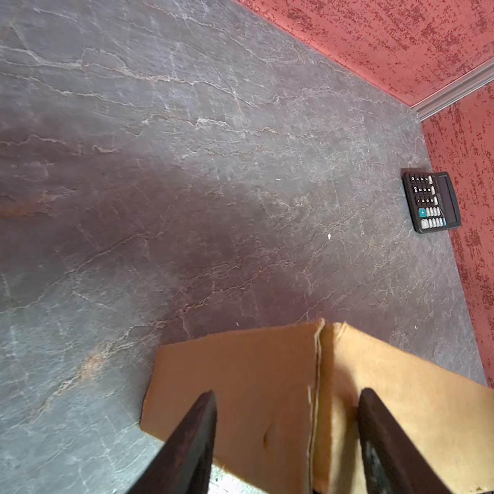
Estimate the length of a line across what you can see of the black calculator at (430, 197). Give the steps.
Real size ≈ 11.9 cm
Edges: (424, 171), (439, 230)
Size in pixels = sqrt((439 - 424)^2 + (230 - 171)^2) = 61 px
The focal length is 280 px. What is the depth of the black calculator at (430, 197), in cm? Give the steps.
Depth = focal length * real size / size in pixels = 280 * 11.9 / 61 = 54.6 cm
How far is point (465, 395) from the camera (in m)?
0.155
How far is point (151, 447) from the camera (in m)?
0.190
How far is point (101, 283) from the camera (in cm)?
19.1
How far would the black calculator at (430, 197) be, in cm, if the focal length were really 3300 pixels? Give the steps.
Depth = focal length * real size / size in pixels = 3300 * 11.9 / 61 = 643.8 cm
